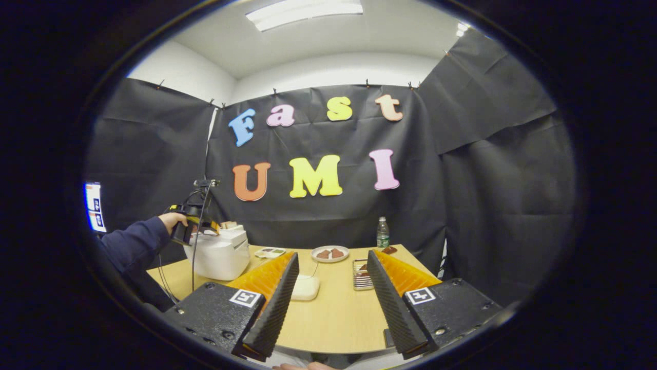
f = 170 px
Am I right that pixel column 379, row 199 is closer to the camera than the rice cooker @ column 222, row 253, or not?
No
How far does pixel column 372, row 224 lie from the point of view of this shot (m)? Number only.
1.035
How far off is pixel column 248, row 88 from whoever took this picture (m)? Number only.
1.626
How far are pixel column 309, row 228 and the rice cooker @ column 222, row 253 from each other (m)? Number only.
0.677
